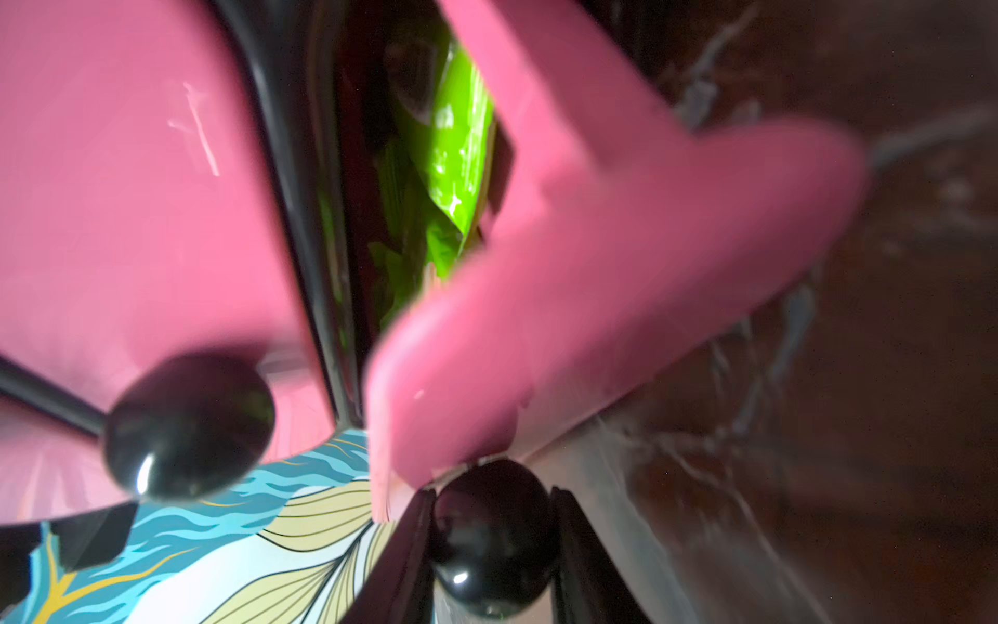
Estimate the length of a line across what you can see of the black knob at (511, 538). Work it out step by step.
Real size ~ 2.7 cm
Edge pixels: (431, 538), (556, 538)
Apparent size = 556 - 431 = 125 px
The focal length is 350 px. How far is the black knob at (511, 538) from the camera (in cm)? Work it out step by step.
Distance = focal length * real size / apparent size = 350 * 2.7 / 125 = 7.6 cm
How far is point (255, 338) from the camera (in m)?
0.079
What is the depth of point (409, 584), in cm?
6.5
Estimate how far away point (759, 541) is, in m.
0.060
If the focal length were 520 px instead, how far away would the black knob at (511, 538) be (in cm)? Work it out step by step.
Distance = focal length * real size / apparent size = 520 * 2.7 / 125 = 11.2 cm
